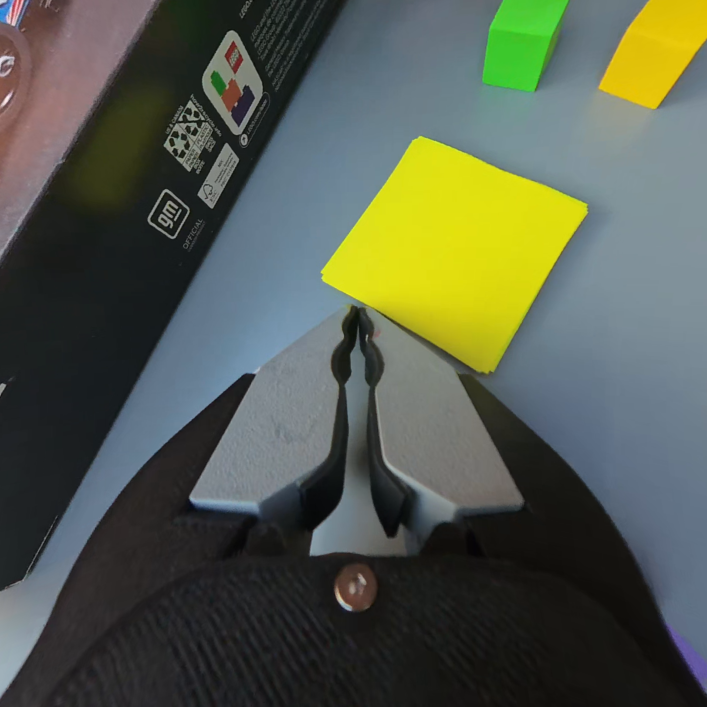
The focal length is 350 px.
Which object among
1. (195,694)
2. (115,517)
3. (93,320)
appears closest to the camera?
(195,694)

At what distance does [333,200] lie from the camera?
0.550 feet

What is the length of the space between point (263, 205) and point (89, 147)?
0.244 ft

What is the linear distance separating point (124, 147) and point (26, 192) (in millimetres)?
33

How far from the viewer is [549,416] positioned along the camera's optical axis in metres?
0.130

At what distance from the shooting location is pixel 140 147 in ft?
0.419

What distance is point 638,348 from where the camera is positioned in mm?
128

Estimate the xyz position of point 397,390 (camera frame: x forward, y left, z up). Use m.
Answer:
(0.091, -0.012, -0.010)

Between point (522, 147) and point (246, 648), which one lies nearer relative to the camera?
point (246, 648)

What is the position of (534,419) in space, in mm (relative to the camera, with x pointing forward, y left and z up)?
(131, -68, -25)

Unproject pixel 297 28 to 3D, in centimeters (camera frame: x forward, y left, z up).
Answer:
(16.8, 2.7, 16.0)

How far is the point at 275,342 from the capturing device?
16.0 centimetres

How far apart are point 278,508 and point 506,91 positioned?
19.7 cm

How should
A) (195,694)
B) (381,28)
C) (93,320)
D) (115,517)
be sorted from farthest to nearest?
(381,28) > (93,320) > (115,517) > (195,694)

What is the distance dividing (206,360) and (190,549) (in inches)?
4.61

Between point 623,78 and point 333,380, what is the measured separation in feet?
0.575

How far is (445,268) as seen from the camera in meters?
0.141

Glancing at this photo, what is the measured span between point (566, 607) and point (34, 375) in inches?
6.52

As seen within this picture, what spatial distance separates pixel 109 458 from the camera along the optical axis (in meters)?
0.165

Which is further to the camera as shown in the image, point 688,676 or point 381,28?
point 381,28

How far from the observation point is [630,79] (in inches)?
5.46

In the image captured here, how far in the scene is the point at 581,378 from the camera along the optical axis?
0.130 meters
